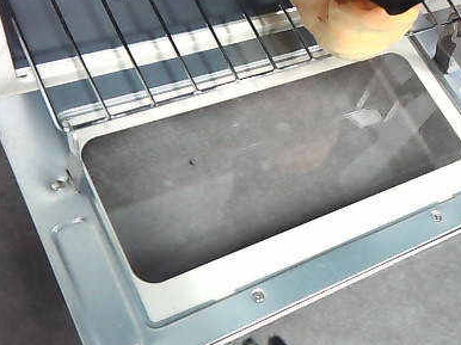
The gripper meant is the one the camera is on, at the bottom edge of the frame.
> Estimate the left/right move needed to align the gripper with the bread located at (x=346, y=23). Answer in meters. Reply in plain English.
The arm's lateral step to align the jaws with the bread located at (x=346, y=23) is 0.04 m right.
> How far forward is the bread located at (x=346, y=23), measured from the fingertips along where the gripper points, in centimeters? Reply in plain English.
The gripper's remaining advance to be level with the bread located at (x=346, y=23) is 17 cm.
